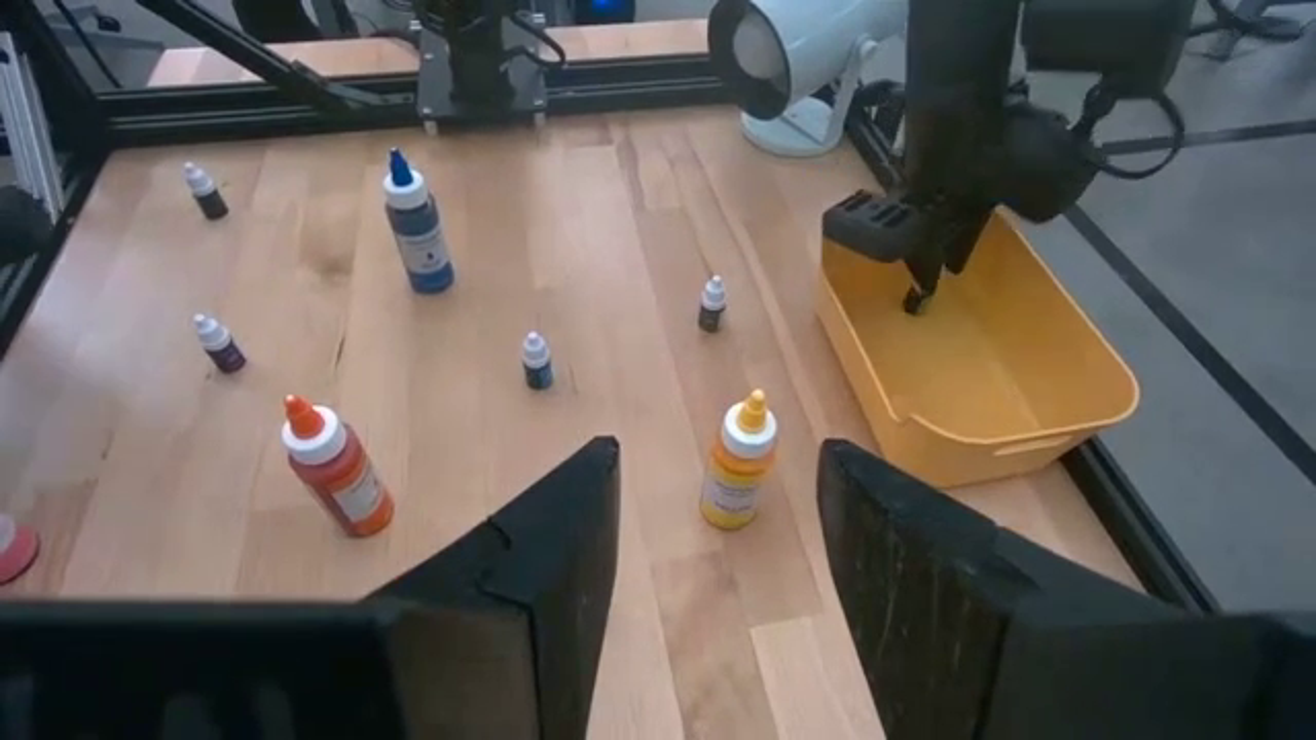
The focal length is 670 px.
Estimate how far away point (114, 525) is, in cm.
39.3
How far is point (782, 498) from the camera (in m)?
0.424
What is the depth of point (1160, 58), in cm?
30.8
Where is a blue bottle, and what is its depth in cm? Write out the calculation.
Pixel: (408, 202)
Edge pixels: (392, 149), (437, 292)
Size in the image = √((437 − 392)² + (292 − 149)²) = 150 px
Real size ≈ 11.3 cm
Distance from the camera = focal length × real size ÷ size in the image = 670 × 11.3 ÷ 150 = 50.5 cm
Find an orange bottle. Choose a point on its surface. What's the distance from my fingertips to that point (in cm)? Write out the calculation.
Where the fingertips would meet: pixel (721, 478), depth ≈ 10.9 cm
Orange bottle: pixel (325, 453), depth ≈ 33.2 cm
Ahead = object depth − fingertip depth = 33.2 − 10.9 = 22.3 cm
Right of the fingertips ≈ -17.6 cm
Down from the fingertips ≈ 2.6 cm
Straight-line distance = √(ahead² + right² + down²) = √(22.3² + (-17.6)² + 2.6²) = 28.5 cm
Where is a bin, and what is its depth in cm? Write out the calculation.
Pixel: (994, 381)
Edge pixels: (853, 391), (1063, 291)
Size in the image = √((1063 − 853)² + (391 − 291)²) = 233 px
Real size ≈ 15.2 cm
Distance from the camera = focal length × real size ÷ size in the image = 670 × 15.2 ÷ 233 = 43.7 cm
